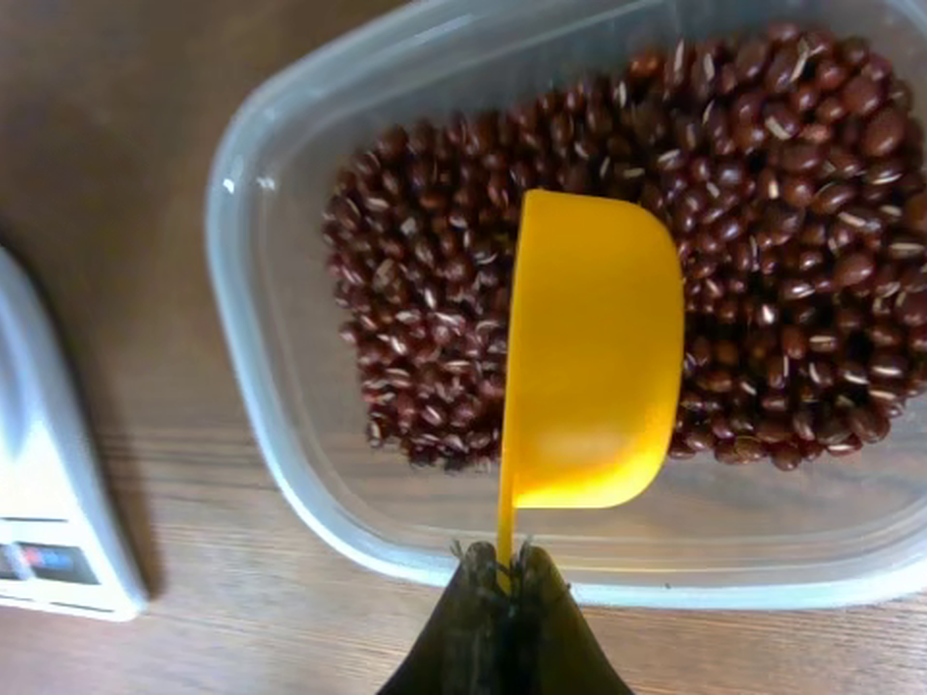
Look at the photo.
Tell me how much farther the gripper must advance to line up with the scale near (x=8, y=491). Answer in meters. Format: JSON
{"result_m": 0.182}
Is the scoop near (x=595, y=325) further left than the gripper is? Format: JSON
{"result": false}
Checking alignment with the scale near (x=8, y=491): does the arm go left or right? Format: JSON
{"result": "left"}
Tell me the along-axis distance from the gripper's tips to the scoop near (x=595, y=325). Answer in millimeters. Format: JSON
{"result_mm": 23}
